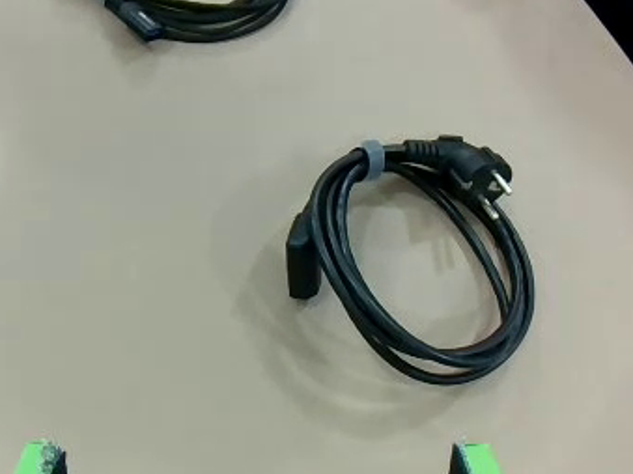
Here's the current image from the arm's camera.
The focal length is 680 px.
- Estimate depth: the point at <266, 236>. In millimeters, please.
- 385 mm
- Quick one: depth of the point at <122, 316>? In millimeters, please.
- 346 mm
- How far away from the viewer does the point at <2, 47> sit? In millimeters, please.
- 402 mm
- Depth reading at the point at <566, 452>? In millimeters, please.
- 373 mm
